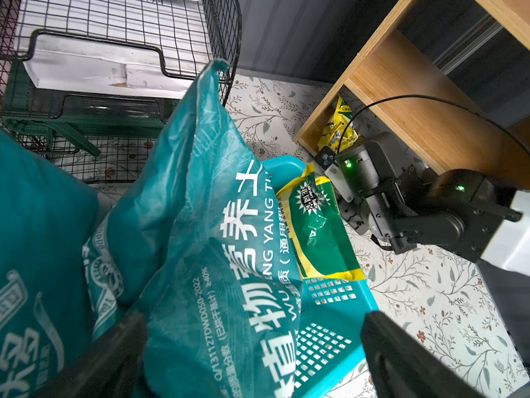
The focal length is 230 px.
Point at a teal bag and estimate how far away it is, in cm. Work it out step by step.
Position in the image: (188, 254)
Endpoints: (83, 253), (284, 224)
Span in pixels = √((284 − 83)² + (253 − 224)²) = 203 px
True span ≈ 14.1 cm
Depth = focal length × true span ÷ span in pixels = 230 × 14.1 ÷ 203 = 16.0 cm
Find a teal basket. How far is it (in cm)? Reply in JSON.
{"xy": [337, 302], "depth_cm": 34.1}
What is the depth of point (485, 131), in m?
0.45
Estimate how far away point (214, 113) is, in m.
0.13
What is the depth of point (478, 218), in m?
0.21
